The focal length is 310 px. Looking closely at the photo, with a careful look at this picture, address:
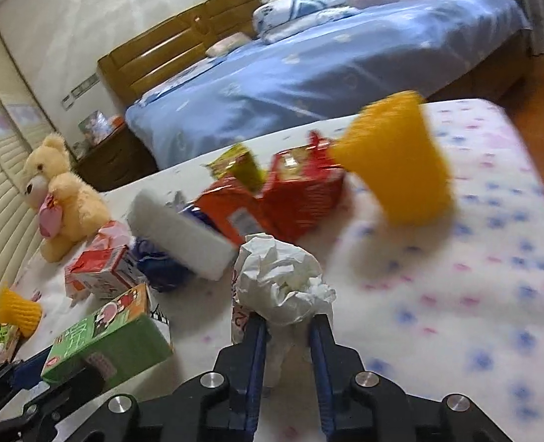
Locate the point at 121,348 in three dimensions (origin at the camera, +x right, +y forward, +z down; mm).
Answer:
(-87, 148, 70)

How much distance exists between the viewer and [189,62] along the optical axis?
211.8 cm

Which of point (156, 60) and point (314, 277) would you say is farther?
point (156, 60)

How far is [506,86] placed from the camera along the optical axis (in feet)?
3.170

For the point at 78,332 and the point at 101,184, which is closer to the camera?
the point at 78,332

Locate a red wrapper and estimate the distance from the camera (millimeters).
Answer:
(303,195), 207 millimeters

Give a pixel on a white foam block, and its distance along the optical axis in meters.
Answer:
(180, 230), 0.194 meters

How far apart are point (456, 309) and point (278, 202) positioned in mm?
133

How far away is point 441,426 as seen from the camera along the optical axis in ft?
0.180

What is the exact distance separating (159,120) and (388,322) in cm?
75.1

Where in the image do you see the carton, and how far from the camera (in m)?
(110, 339), 0.145 m

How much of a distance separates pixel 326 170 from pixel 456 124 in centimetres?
15.6

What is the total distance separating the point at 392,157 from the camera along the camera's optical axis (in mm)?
156

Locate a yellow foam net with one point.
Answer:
[398,161]

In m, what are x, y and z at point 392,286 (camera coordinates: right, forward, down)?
(0.066, 0.156, 0.035)

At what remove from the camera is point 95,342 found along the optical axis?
5.60 inches

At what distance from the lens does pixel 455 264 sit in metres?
0.146

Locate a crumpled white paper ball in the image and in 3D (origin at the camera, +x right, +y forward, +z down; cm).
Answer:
[279, 275], at (0.3, 11.3, 2.0)

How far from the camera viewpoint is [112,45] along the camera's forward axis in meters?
1.840

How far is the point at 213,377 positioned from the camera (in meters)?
0.076

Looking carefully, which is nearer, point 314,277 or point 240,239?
point 314,277

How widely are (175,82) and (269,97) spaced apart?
5.366 feet
